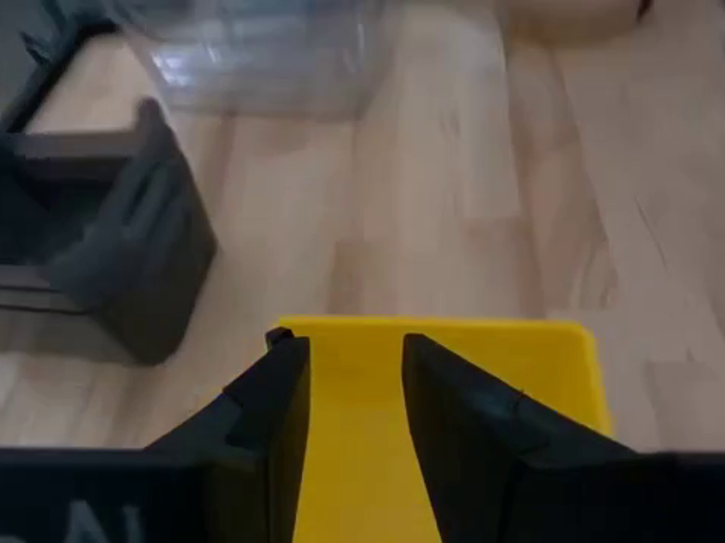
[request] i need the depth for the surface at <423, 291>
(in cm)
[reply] 34.3 cm
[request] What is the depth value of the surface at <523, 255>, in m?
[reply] 0.352 m
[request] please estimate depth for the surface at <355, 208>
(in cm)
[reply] 39.5 cm
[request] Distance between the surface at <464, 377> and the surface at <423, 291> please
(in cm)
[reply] 26.0 cm
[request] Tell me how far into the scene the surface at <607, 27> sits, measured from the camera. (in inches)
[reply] 19.9 in
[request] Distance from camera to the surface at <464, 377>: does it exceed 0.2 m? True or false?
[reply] False
